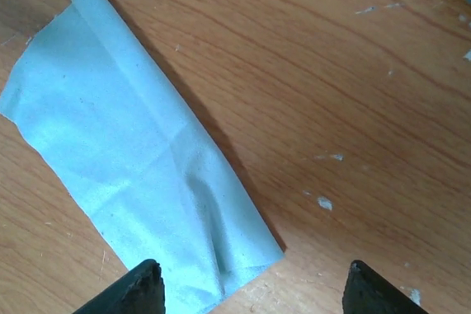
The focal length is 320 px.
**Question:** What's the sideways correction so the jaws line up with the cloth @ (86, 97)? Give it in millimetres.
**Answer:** left by 72

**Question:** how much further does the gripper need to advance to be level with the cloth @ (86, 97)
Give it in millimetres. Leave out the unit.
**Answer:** 64

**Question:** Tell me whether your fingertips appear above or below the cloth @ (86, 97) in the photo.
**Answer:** below

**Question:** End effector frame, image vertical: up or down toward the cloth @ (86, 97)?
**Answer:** up

